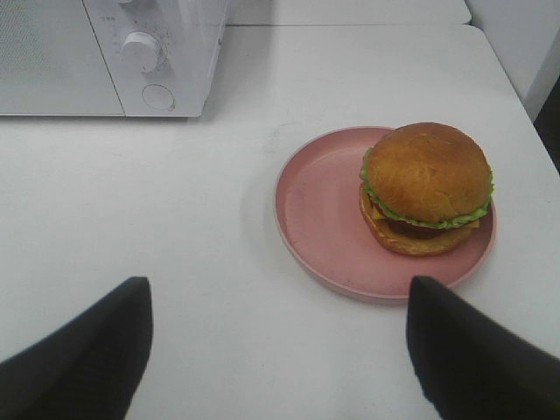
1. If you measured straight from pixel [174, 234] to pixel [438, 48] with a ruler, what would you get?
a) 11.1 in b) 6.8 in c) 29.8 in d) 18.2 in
d
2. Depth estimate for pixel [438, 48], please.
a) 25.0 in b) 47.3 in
a
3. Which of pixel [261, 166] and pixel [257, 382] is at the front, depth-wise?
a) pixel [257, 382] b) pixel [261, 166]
a
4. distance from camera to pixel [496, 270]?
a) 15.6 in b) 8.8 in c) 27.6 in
a
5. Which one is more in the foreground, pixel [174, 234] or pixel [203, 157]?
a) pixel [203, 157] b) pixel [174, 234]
b
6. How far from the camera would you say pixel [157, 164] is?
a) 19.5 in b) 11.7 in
a
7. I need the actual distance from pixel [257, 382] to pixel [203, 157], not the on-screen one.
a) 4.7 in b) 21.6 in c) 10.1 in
c
